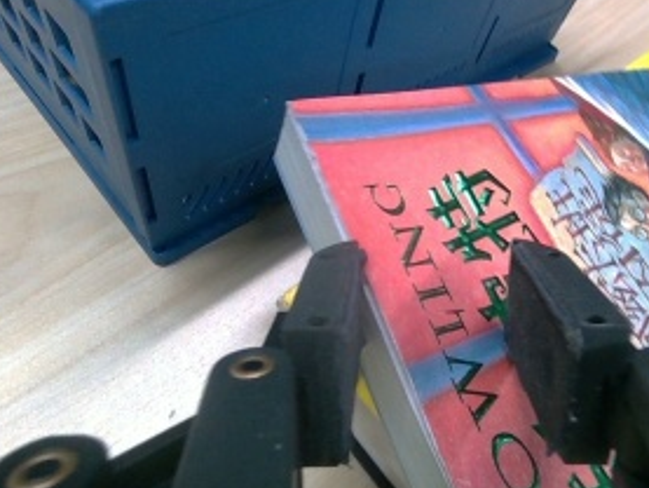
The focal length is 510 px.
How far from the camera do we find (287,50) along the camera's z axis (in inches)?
5.80

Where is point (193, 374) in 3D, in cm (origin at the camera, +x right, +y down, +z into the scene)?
(-4.0, 4.1, 16.4)

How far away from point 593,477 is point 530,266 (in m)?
0.04

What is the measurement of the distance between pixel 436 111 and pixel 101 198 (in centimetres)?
12.7

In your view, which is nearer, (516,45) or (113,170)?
(113,170)

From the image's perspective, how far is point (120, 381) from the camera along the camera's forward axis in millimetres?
160

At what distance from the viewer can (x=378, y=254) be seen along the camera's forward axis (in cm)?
9.7

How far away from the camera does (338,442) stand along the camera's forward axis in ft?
0.25

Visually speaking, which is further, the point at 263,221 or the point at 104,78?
the point at 263,221

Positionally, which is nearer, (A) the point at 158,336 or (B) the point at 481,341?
(B) the point at 481,341

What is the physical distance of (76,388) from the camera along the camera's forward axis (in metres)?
0.16

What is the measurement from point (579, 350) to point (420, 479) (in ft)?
0.13

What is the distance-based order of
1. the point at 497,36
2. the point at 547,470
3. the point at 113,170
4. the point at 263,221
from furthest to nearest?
the point at 497,36, the point at 263,221, the point at 113,170, the point at 547,470

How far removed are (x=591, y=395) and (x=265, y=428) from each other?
4.4cm

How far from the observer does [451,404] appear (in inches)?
3.35

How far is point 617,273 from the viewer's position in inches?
4.34

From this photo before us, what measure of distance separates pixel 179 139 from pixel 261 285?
0.198 feet

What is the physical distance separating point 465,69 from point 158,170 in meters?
0.15

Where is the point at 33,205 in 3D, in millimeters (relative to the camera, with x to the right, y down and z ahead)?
(-99, -13, 188)

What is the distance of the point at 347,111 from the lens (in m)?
0.12

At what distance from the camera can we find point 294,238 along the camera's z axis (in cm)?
19.6

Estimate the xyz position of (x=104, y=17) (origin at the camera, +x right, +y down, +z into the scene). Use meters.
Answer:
(-0.043, -0.045, 0.106)

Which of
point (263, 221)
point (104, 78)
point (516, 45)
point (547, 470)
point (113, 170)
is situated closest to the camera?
point (547, 470)
